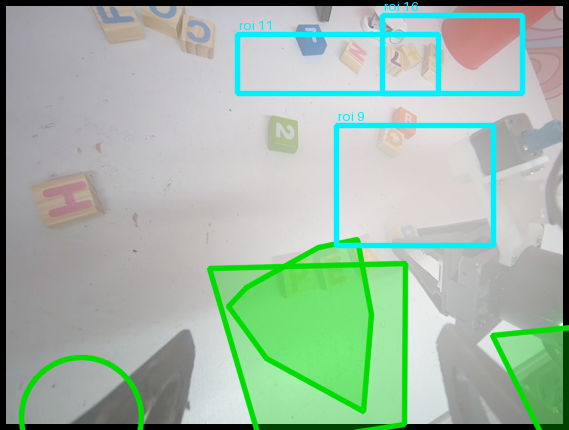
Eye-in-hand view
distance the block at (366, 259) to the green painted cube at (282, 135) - 5.9 inches.
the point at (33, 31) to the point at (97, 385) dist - 10.5 inches.
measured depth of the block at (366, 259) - 9.4 inches.
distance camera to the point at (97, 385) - 6.9 inches.
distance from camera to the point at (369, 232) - 10.4 inches.
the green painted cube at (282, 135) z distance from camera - 9.5 inches.
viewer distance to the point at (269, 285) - 8.7 inches.
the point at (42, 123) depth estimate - 7.9 inches.
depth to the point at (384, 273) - 10.1 inches.
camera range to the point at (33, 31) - 8.3 inches.
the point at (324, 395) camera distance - 8.4 inches.
